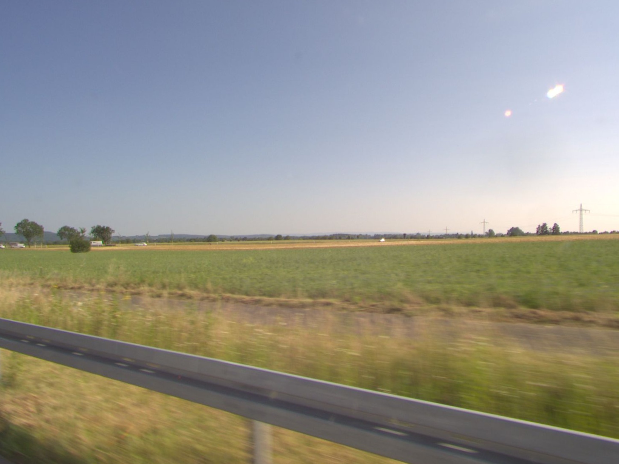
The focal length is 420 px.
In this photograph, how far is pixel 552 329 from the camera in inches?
286

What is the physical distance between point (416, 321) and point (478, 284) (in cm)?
469

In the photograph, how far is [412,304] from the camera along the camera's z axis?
983cm

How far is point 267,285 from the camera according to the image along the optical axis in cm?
1336

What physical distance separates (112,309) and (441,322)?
20.7 feet

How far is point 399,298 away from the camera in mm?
10105

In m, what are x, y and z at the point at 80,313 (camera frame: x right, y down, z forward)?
(-4.16, 1.44, 7.85)

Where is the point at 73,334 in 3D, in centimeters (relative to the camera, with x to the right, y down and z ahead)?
(-388, 164, 710)

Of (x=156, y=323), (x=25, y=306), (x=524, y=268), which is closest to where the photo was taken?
(x=156, y=323)

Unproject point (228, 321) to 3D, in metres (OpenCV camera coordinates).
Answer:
(-1.28, 1.39, 6.71)

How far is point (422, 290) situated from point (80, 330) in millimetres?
7621

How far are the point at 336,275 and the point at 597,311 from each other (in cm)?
950

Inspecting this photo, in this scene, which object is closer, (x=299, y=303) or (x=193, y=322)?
(x=193, y=322)

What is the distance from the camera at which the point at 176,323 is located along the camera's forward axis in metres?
6.37

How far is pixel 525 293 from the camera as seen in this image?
905 cm

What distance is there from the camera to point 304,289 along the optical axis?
12.7 m

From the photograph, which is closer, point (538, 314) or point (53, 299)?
point (538, 314)

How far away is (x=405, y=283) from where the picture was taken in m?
12.2

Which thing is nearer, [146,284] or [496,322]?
[496,322]

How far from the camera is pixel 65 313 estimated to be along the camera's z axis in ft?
26.2

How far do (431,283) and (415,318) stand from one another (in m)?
4.09

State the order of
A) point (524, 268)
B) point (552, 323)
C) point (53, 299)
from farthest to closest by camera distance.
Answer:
point (524, 268) → point (53, 299) → point (552, 323)

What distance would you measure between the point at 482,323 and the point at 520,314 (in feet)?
2.66
